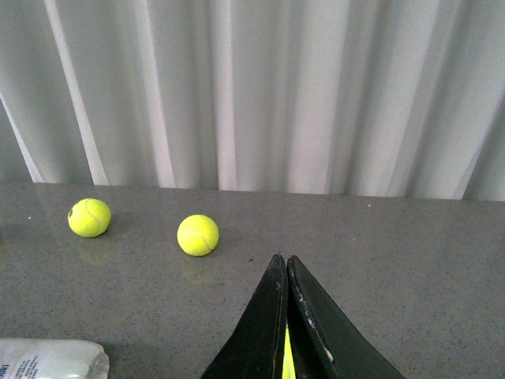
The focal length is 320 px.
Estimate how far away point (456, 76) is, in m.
0.60
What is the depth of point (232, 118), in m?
0.64
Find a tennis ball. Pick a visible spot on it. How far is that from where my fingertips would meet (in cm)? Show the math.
Where the fingertips would meet: at (277, 263), depth ≈ 10.0 cm
Tennis ball: at (199, 232), depth ≈ 49.4 cm
Ahead = object depth − fingertip depth = 49.4 − 10.0 = 39.4 cm
Right of the fingertips ≈ -9.2 cm
Down from the fingertips ≈ 3.9 cm
Total distance = √(ahead² + right² + down²) = √(39.4² + (-9.2)² + 3.9²) = 40.6 cm
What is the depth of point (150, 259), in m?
0.52
